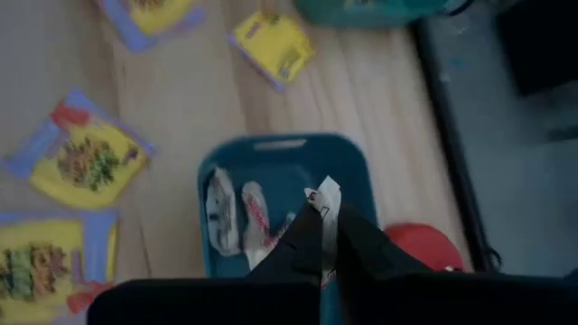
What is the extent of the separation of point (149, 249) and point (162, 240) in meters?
0.012

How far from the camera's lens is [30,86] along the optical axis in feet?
0.762

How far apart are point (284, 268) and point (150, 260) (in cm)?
22.8

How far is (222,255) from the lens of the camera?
25.6 cm

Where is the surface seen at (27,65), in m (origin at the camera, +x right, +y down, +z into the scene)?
(-0.212, -0.079, 0.234)

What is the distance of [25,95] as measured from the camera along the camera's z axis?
0.230 meters

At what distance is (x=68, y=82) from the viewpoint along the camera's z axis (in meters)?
0.243

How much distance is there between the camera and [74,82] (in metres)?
0.245

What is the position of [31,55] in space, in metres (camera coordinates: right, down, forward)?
(-0.211, -0.088, 0.236)

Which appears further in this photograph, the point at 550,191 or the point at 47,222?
the point at 550,191

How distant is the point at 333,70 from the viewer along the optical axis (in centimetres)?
35.9

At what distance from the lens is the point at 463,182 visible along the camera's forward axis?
40.2 cm

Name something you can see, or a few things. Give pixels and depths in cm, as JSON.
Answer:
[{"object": "dark teal bin", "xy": [357, 171], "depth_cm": 26.3}, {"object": "pale stick candy", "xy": [325, 200], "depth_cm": 9.4}]

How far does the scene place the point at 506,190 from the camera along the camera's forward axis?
1812 millimetres

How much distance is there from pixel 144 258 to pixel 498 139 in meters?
2.183

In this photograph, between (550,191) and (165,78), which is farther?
(550,191)

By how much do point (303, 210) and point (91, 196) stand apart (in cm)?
21.3

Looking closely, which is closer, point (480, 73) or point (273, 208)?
point (273, 208)
